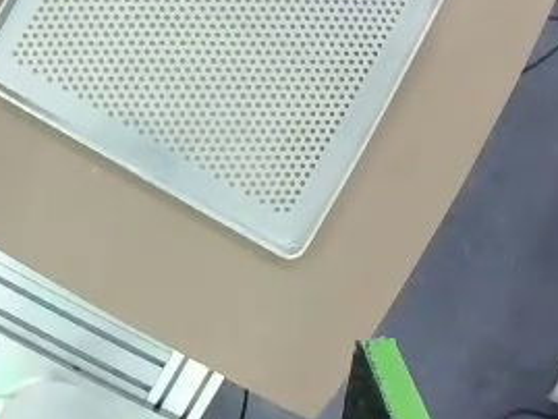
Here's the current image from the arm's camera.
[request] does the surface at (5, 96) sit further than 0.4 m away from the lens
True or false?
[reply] true
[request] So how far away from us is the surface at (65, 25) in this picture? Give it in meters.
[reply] Looks like 0.557 m.
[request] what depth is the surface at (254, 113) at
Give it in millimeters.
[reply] About 594 mm from the camera.
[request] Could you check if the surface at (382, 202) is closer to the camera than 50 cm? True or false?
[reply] false
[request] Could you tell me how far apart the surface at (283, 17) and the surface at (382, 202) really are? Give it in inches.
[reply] Approximately 6.8 in.
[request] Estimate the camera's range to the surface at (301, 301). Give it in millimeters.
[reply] About 626 mm from the camera.
